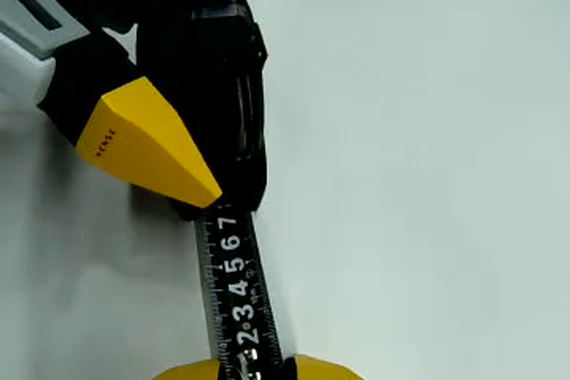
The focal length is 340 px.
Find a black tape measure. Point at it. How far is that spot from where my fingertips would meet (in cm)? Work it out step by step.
Where the fingertips would meet: pixel (269, 347), depth ≈ 12.5 cm
Black tape measure: pixel (242, 323), depth ≈ 11.3 cm
Forward = object depth − fingertip depth = 11.3 − 12.5 = -1.2 cm
Right of the fingertips ≈ -1.0 cm
Down from the fingertips ≈ -1.6 cm
Straight-line distance = √(forward² + right² + down²) = √((-1.2)² + (-1.0)² + (-1.6)²) = 2.2 cm
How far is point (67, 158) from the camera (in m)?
0.18
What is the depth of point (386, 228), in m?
0.15
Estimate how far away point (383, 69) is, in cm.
20.7
